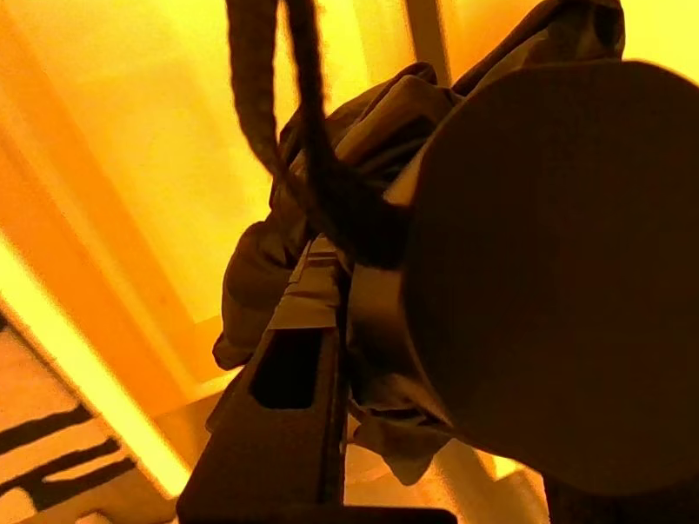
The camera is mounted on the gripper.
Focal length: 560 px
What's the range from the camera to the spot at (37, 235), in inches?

Somewhere near 11.8 in.

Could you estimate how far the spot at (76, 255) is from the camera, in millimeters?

Approximately 343 mm.

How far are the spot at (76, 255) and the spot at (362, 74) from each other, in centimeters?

roughly 21.0 cm

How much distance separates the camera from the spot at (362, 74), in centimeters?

Roughly 36.9 cm from the viewpoint.

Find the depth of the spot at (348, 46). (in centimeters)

Somewhere near 35.7 cm.

